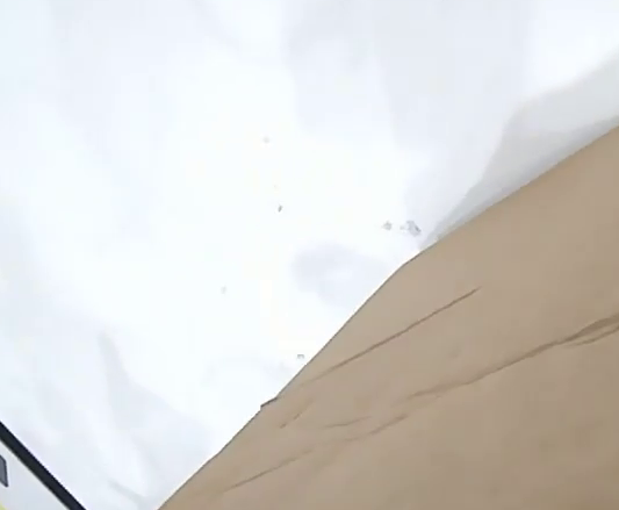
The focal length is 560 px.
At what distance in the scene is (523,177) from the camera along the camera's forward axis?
15.5cm

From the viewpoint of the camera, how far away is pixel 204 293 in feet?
0.84

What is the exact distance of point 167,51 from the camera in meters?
0.21

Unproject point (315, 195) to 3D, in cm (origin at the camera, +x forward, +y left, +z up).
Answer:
(20.2, 0.1, 1.8)

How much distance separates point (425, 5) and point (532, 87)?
34 mm

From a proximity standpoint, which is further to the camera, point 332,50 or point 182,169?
point 182,169

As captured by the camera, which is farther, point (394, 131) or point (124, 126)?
point (124, 126)

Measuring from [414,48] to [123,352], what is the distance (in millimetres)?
227

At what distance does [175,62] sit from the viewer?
0.21 meters

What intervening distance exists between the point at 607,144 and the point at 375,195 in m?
0.08

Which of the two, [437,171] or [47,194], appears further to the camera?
[47,194]

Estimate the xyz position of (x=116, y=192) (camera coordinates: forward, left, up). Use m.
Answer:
(0.259, 0.079, 0.022)

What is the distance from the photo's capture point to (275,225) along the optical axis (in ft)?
0.72

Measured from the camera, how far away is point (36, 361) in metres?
0.37

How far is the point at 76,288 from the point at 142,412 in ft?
0.26

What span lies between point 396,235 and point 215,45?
0.08 meters

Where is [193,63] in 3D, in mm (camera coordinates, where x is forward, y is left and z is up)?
(207, 38, 59)

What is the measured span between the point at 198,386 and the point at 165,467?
0.310 feet

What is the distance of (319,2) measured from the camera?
0.17 metres

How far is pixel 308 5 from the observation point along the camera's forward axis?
174 millimetres

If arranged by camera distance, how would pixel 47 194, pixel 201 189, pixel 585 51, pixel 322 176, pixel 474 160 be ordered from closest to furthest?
1. pixel 585 51
2. pixel 474 160
3. pixel 322 176
4. pixel 201 189
5. pixel 47 194

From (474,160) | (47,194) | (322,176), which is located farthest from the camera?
(47,194)

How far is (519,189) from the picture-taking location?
6.15 inches
